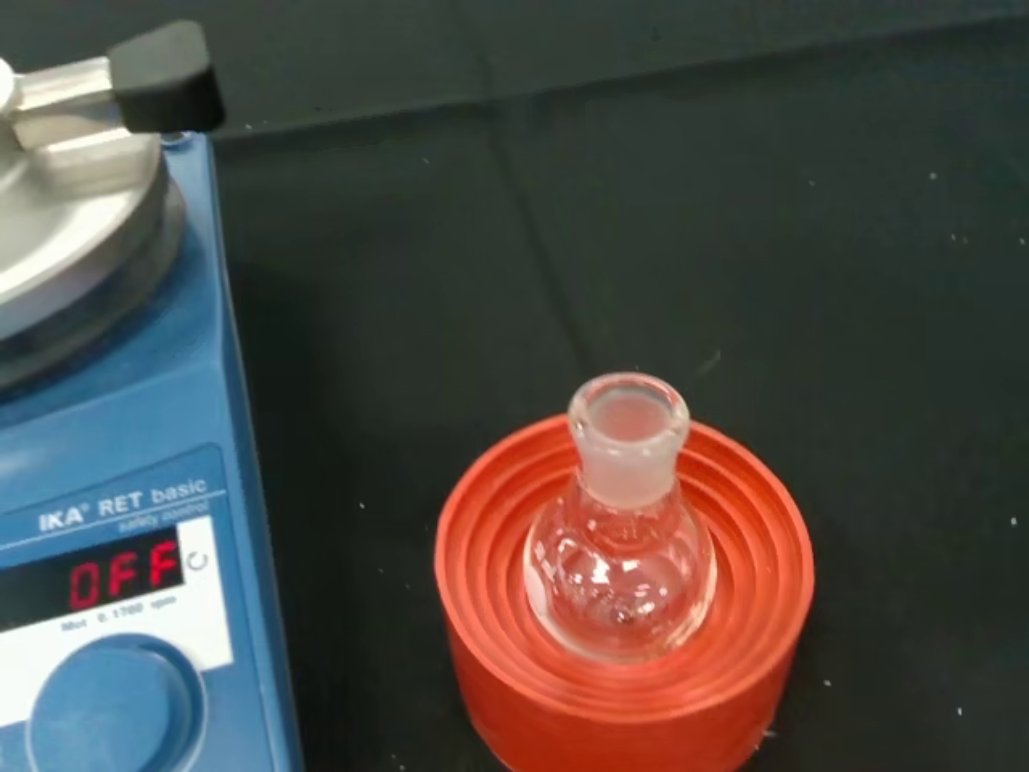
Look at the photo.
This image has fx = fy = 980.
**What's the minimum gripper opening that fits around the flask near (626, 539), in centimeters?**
About 4.0 cm.

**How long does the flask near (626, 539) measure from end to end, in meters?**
About 0.071 m.

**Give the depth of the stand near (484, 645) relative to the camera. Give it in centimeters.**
About 23.3 cm.

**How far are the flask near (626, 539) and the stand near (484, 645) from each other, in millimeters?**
About 42 mm.

